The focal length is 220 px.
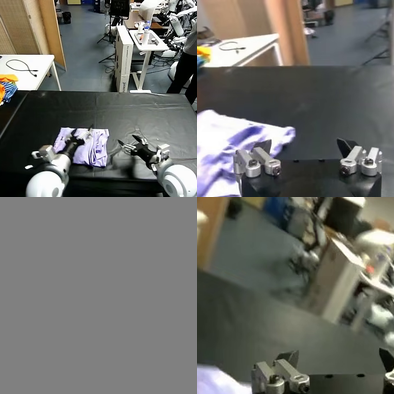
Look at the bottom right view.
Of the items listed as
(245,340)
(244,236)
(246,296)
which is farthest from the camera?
(244,236)

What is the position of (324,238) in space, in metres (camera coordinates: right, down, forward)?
(0.493, -0.967, 3.704)

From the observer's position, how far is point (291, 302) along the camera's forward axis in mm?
2528

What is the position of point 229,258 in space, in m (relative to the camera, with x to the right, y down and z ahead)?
(-0.807, -0.456, 2.923)

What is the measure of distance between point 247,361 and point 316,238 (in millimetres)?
3553

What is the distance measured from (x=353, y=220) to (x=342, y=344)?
1.710m

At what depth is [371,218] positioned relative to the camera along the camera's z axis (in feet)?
19.319

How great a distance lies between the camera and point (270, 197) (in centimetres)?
655.1

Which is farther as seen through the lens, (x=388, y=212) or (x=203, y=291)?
(x=388, y=212)

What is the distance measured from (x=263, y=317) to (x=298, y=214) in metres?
5.877

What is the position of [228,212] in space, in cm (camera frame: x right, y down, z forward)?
(-134.4, -169.9, 483.7)

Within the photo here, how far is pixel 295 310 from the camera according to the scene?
0.629 m

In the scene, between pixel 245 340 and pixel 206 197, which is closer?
pixel 245 340

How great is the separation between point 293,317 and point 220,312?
18.4 cm

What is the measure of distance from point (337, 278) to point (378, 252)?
1.201 meters

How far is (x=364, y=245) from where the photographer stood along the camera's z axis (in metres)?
2.557

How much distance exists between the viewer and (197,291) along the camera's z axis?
0.525m

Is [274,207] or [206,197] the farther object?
[274,207]

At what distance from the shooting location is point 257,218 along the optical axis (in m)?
6.007

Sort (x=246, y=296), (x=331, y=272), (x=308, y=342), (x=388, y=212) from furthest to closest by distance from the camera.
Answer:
(x=388, y=212) > (x=331, y=272) > (x=246, y=296) > (x=308, y=342)

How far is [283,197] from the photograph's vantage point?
644.4 centimetres

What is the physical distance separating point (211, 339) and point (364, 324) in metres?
2.663

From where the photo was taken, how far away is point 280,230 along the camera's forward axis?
5.965 m
